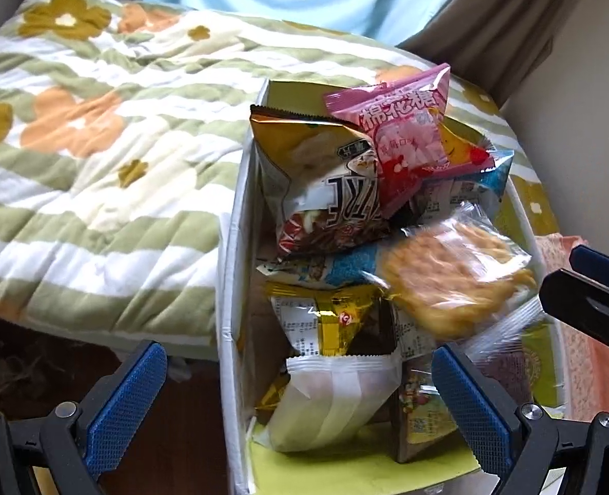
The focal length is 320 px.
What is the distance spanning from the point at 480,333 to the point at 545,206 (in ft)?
3.23

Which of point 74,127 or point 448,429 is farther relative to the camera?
point 74,127

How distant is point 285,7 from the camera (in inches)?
37.84

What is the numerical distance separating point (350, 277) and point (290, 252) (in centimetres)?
4.4

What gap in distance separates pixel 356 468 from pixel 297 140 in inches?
8.70

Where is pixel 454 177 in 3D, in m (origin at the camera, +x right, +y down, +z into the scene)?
(0.119, -0.056, 0.227)

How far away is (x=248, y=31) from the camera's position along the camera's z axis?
2.642ft

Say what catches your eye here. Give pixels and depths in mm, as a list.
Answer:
- white packet [336, 402]: 165 mm

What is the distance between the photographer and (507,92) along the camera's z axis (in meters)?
1.14

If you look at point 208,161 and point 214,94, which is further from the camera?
point 214,94

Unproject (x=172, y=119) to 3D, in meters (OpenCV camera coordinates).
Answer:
(-0.277, -0.272, 0.589)

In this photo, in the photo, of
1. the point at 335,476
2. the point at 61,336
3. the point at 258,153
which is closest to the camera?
the point at 335,476

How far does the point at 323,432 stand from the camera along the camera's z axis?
0.18 metres

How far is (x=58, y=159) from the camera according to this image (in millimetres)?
460

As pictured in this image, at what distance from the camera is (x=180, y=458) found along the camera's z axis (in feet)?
2.32

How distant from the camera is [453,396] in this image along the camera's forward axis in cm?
8.8

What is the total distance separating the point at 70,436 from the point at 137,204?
1.663ft

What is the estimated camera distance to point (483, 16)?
0.91 meters
